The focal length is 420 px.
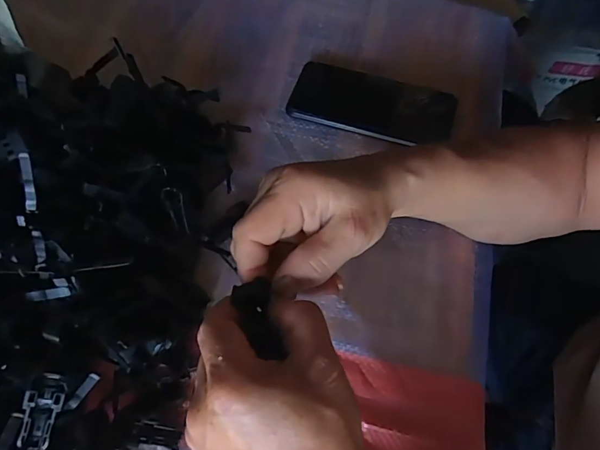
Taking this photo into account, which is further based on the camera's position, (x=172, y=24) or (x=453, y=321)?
(x=172, y=24)

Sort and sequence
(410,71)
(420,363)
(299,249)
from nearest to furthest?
(299,249)
(420,363)
(410,71)

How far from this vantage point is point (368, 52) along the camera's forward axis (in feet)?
1.577

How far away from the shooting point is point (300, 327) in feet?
0.695

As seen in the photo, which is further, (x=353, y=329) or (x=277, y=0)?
(x=277, y=0)

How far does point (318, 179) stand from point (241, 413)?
128mm

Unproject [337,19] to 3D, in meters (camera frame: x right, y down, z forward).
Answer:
(0.043, -0.235, 0.500)

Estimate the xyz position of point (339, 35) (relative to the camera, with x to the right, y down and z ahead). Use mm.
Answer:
(46, -214, 493)

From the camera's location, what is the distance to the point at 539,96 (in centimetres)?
93.5

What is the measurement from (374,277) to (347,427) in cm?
17.4

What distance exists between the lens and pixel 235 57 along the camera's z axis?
0.470 meters

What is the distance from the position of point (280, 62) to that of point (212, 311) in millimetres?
328

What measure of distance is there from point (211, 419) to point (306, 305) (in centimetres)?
7.3

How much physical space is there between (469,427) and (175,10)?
0.527m

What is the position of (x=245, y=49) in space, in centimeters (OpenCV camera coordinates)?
(-5.9, -19.1, 47.6)

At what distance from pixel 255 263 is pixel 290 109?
23.7 cm

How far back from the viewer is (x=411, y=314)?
0.335 metres

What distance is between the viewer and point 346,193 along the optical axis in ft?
0.794

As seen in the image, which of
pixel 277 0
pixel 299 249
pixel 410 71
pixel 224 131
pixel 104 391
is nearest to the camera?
pixel 299 249

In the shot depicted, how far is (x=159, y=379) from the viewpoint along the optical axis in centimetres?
29.6

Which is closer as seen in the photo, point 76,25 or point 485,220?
point 485,220

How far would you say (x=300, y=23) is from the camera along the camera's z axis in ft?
1.628

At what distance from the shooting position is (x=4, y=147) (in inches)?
11.52
